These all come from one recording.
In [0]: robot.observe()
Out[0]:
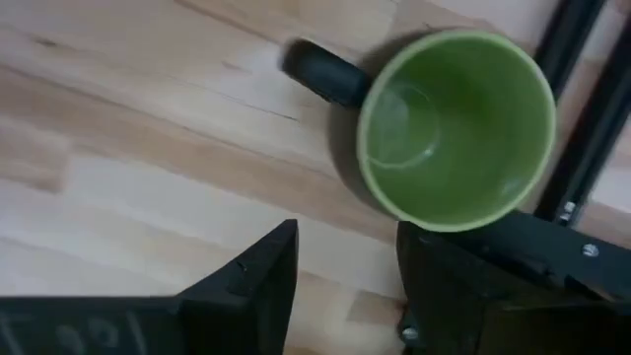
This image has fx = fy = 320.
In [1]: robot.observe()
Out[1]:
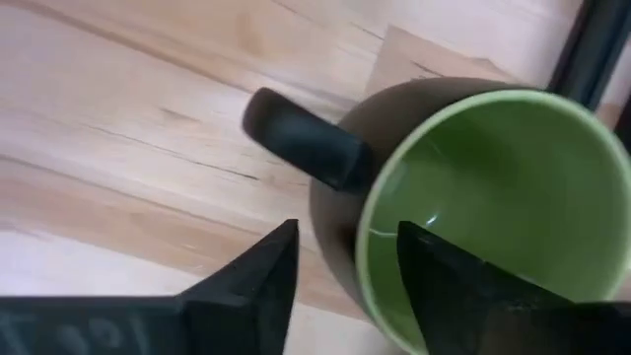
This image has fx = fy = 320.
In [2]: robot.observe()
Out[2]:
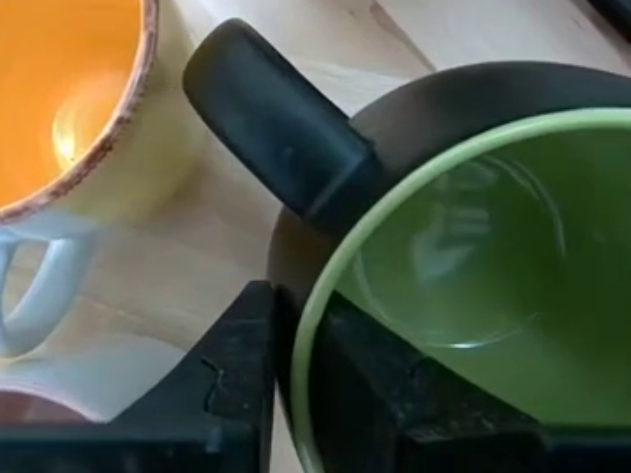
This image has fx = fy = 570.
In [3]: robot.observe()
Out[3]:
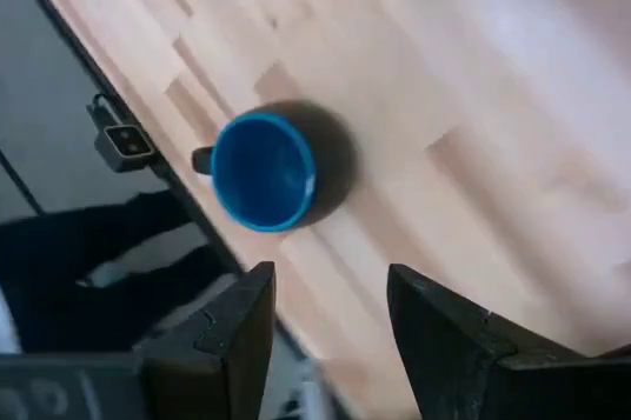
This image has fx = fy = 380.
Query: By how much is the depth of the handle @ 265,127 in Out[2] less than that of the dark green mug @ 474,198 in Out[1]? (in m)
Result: 0.067 m
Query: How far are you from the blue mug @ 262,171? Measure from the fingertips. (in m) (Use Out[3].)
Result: approximately 0.245 m
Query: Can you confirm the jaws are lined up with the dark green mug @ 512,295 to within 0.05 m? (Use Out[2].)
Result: nope
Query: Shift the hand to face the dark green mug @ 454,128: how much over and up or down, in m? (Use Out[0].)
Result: 0.088 m to the right; 0.007 m up
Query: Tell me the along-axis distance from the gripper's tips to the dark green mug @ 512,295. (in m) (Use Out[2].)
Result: approximately 0.044 m
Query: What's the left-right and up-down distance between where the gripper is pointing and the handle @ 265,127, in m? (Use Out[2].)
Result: 0.006 m to the left; 0.034 m up
